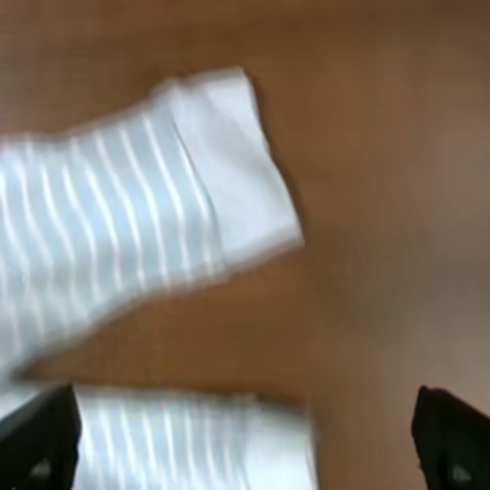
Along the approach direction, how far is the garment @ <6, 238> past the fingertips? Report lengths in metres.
The garment @ <6, 238>: 0.097 metres.
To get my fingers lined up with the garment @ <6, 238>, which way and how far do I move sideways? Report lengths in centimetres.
It comes to 10.7 centimetres left.
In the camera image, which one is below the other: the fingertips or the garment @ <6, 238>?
In the camera image, the fingertips are below the garment @ <6, 238>.
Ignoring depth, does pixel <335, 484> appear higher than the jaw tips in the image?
No.
